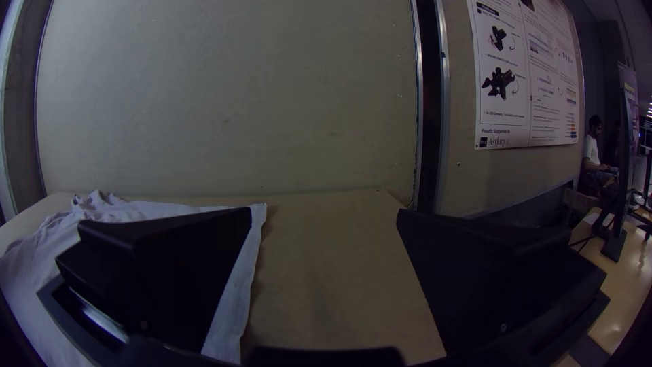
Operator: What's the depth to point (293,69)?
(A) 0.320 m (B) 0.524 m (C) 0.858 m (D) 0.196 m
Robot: (B)
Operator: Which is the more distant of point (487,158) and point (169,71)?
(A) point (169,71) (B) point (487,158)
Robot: (B)
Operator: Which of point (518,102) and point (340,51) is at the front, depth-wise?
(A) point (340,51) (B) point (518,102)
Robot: (A)
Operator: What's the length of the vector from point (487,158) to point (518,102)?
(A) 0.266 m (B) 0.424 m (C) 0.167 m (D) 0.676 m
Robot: (A)
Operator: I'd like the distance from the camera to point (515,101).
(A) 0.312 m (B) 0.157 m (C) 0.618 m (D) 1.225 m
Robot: (C)
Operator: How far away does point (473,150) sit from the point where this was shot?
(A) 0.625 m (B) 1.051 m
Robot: (A)
